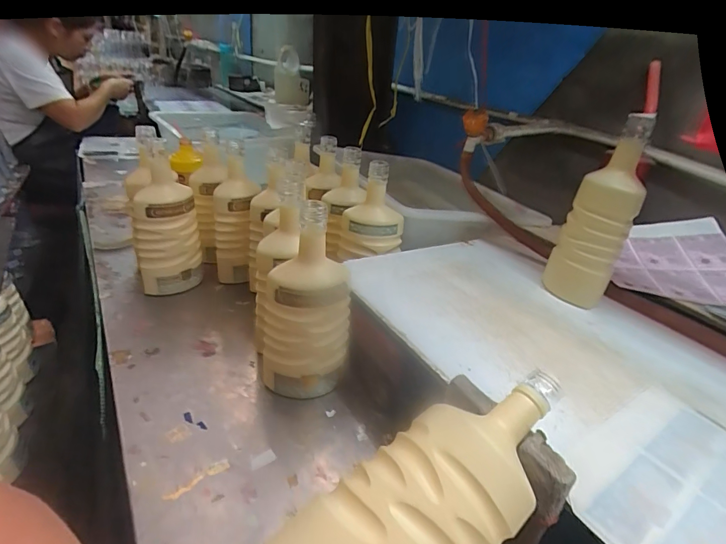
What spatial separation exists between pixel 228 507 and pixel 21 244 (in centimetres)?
121.5

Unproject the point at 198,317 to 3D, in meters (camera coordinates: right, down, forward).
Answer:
(-0.267, 0.074, 0.648)

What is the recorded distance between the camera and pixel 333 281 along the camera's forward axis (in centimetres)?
48.2

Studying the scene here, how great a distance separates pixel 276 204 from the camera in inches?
23.41

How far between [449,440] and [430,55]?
797 millimetres

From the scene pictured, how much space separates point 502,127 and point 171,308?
659 millimetres

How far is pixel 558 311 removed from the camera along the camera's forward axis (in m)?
0.542

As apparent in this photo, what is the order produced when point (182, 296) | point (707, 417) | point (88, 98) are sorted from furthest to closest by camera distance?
point (88, 98) > point (182, 296) > point (707, 417)

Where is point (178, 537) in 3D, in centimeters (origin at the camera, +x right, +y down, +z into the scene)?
(-17.0, 24.4, 36.8)

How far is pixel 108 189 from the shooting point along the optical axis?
93.2cm

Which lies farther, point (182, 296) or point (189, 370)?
point (182, 296)

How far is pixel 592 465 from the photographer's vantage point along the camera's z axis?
33.3 centimetres

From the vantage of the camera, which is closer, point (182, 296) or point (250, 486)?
point (250, 486)

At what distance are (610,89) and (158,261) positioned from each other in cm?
86.1

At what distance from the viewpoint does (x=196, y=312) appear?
2.153 ft

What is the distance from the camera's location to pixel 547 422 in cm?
36.4

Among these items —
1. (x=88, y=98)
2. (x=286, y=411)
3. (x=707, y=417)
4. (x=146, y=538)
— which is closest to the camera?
(x=146, y=538)

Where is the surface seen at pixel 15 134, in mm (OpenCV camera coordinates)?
(-951, -376, 1085)

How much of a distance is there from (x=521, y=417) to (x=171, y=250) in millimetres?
566

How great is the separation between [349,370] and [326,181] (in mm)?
353

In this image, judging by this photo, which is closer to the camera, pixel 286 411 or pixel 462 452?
pixel 462 452

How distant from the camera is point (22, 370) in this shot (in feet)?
2.438

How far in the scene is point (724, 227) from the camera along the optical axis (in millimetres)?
684
